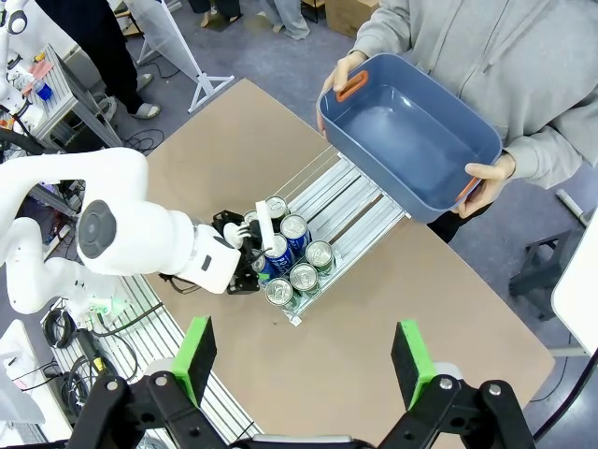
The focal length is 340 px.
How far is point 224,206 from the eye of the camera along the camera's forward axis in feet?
2.774

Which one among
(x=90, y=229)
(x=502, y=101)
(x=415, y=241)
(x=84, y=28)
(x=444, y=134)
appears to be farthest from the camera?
(x=84, y=28)

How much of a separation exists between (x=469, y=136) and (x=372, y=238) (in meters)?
0.322

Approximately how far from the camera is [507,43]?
0.388 metres

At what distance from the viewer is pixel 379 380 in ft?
2.180

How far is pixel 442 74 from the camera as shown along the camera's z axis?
553 millimetres

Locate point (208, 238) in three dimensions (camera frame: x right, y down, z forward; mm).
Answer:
(-117, 6, 431)

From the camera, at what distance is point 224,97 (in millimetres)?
964

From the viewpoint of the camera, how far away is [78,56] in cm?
207.8

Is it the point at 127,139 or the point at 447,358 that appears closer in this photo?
the point at 447,358

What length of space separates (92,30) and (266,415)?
190.1 centimetres

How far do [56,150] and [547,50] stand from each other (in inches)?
79.64

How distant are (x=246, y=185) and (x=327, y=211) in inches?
8.81

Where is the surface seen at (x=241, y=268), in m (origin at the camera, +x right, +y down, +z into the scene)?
(-0.086, 0.054, 0.504)

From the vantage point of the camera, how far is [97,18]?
1.269 m

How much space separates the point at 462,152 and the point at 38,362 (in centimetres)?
141.4

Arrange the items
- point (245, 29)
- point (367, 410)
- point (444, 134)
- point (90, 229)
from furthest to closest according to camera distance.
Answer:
point (245, 29) > point (367, 410) > point (444, 134) > point (90, 229)

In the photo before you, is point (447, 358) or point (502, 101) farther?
point (447, 358)

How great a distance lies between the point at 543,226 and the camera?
1.584 metres

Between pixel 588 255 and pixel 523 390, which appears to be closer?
pixel 523 390

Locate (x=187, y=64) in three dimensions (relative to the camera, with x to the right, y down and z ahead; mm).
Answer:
(-718, -1093, 1909)

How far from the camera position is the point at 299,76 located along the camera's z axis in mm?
2046

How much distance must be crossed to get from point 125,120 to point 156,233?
2282 millimetres
